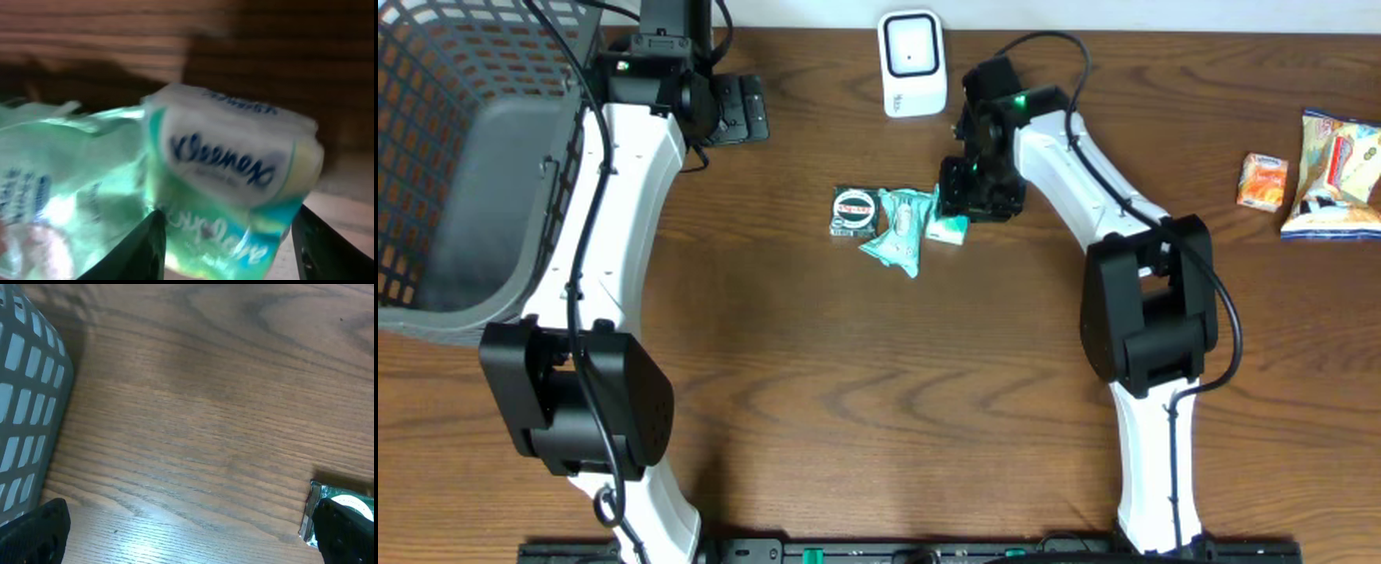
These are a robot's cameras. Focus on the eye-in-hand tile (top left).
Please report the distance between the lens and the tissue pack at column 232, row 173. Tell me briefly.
The depth is 0.075 m.
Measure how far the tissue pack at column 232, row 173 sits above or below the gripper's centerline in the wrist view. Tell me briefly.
Estimate: 0.030 m up.
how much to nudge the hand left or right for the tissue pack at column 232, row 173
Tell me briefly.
0.003 m right, roughly.
